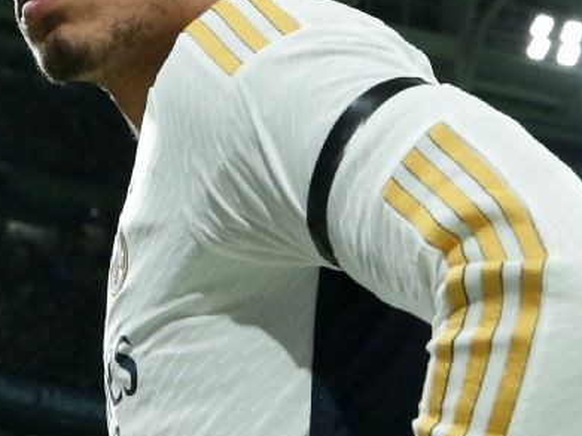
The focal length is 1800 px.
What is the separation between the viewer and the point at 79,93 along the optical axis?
2868 cm

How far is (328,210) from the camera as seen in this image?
131cm

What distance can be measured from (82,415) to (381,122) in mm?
22144

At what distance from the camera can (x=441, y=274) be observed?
124 centimetres

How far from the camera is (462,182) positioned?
1.23 meters

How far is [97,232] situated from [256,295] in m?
25.6

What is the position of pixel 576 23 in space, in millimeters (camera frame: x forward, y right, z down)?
(24759, 3882, -2660)

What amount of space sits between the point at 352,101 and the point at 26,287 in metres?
24.0

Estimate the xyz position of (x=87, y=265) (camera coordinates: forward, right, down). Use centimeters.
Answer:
(2584, -293, 68)

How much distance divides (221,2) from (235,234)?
0.67ft

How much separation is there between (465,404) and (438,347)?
0.04m

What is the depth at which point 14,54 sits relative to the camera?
1096 inches

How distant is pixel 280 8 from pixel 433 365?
36 cm

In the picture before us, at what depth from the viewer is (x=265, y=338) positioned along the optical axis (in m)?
1.51

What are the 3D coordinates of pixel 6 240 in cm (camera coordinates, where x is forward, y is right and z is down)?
(2588, -410, 32)

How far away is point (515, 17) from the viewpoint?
26214 mm

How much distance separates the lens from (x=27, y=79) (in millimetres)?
27752

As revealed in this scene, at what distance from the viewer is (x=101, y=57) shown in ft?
5.77
